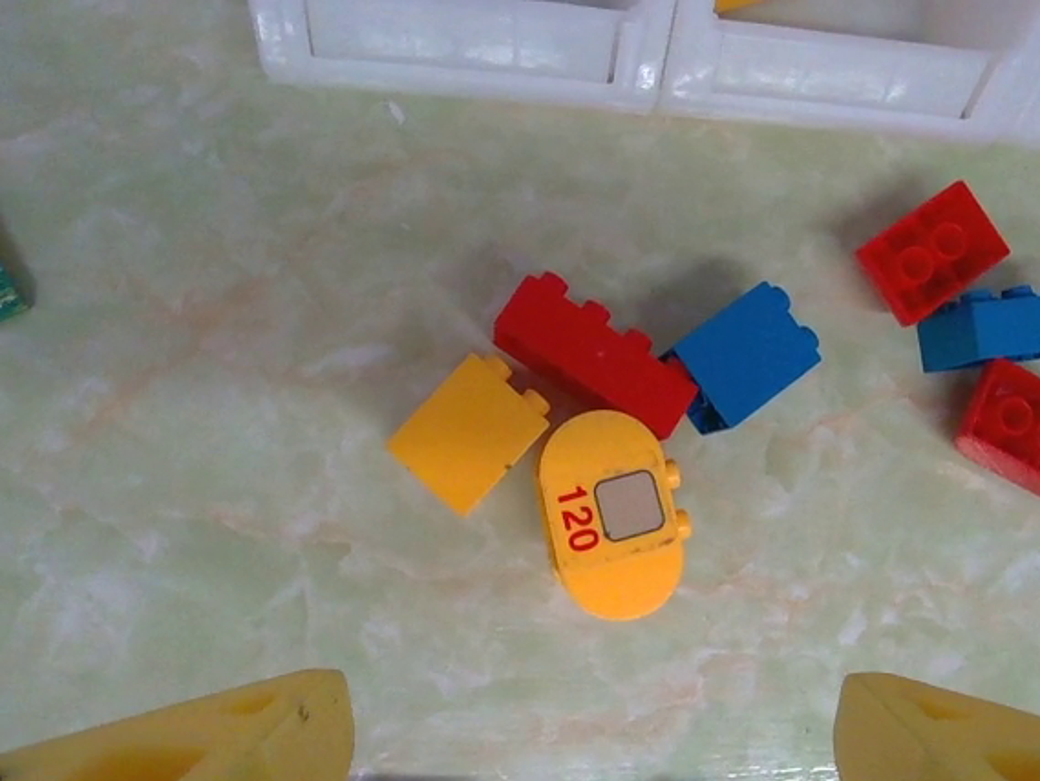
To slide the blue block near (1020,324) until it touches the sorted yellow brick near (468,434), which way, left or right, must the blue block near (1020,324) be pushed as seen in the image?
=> left
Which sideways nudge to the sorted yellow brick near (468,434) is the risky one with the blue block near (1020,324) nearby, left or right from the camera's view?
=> right
